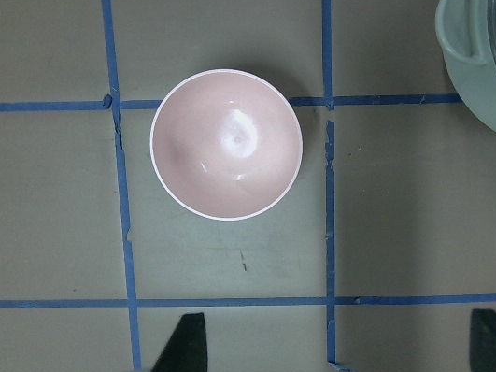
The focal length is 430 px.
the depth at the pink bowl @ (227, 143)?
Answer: 0.483 meters
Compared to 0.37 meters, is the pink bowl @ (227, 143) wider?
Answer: No
